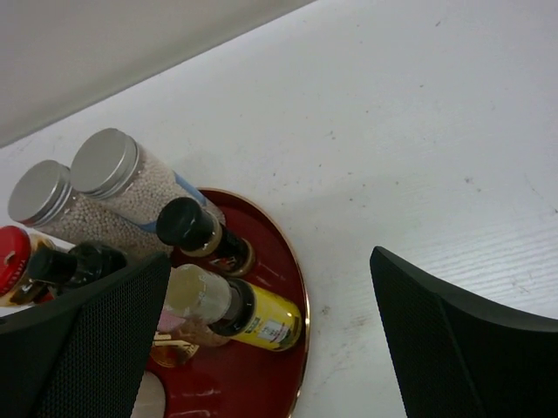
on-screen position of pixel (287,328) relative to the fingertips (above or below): below
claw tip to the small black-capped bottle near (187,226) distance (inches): 5
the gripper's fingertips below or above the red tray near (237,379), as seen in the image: above
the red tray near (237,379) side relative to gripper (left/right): left
